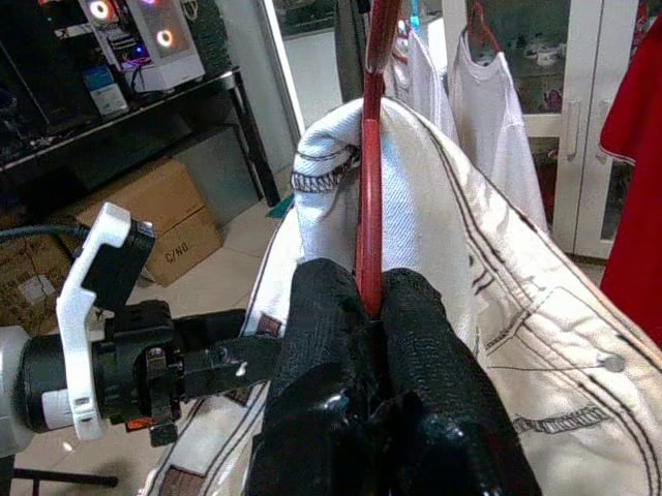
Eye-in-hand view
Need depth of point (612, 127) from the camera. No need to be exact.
73 centimeters.
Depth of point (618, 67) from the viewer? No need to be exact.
93 centimeters.
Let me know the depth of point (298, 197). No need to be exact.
12 centimeters.
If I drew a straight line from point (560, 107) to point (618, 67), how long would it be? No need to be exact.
14 centimeters.
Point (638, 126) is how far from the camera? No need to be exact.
69 centimeters.
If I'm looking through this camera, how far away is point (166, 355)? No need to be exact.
22 centimeters.
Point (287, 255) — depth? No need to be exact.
23 centimeters.
